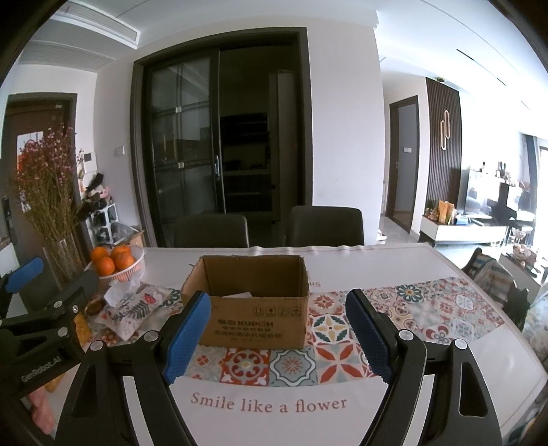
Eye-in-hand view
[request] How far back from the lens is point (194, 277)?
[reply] 0.412 m
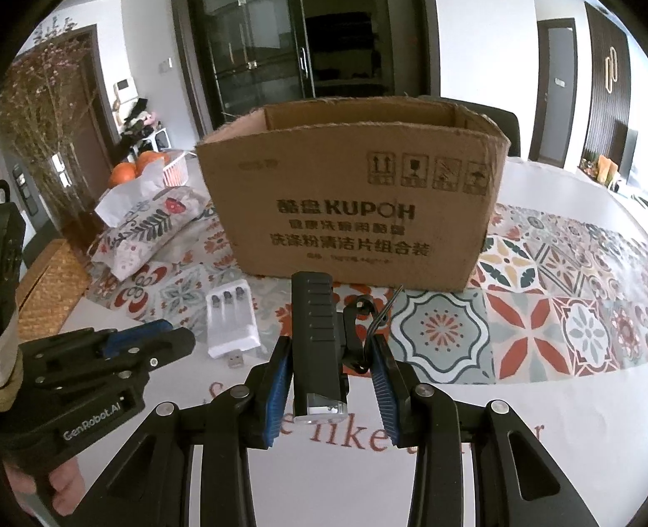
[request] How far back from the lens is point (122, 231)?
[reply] 0.287 m
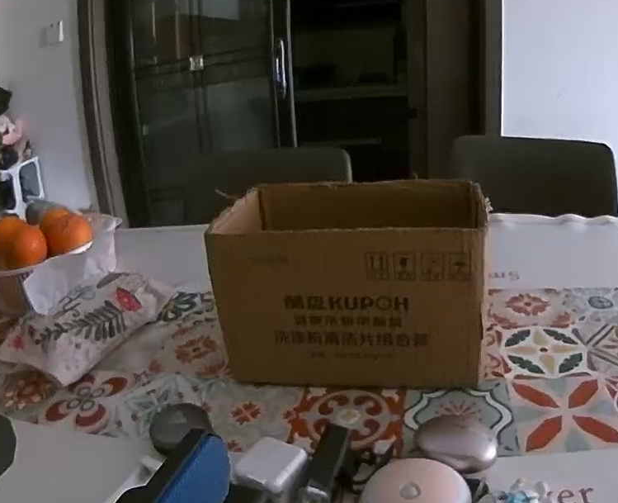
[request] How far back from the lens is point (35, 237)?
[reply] 0.671 m
